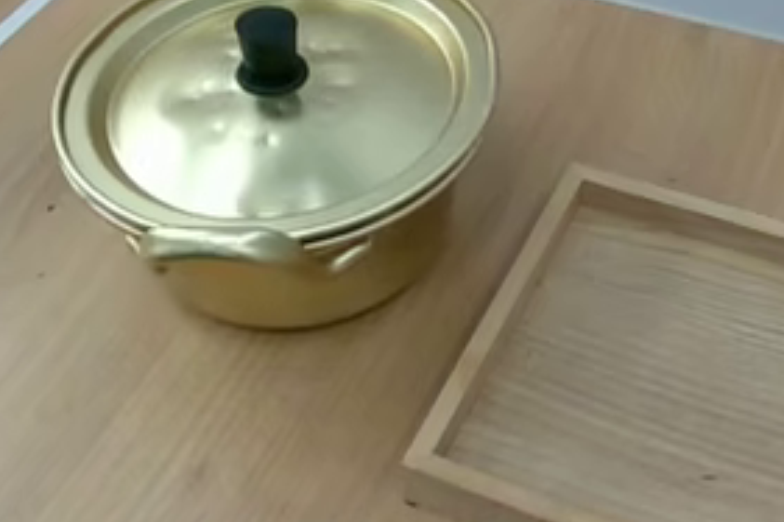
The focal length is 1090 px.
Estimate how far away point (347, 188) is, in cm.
37.8
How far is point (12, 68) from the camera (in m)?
0.543
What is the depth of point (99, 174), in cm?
38.5
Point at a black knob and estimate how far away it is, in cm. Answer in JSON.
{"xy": [272, 68], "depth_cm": 39.9}
